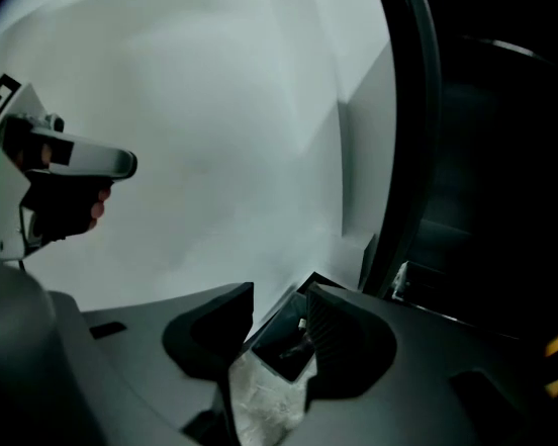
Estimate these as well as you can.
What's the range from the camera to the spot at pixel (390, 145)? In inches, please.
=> Approx. 13.4 inches.
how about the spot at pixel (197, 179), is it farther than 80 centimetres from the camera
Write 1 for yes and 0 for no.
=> 0
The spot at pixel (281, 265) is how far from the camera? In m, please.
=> Approx. 0.616 metres.
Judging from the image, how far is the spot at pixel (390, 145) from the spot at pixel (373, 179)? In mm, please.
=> Approx. 122 millimetres.
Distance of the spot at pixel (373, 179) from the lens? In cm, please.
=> Approx. 43.5 centimetres.
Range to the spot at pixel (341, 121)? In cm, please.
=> Approx. 35.7 centimetres.
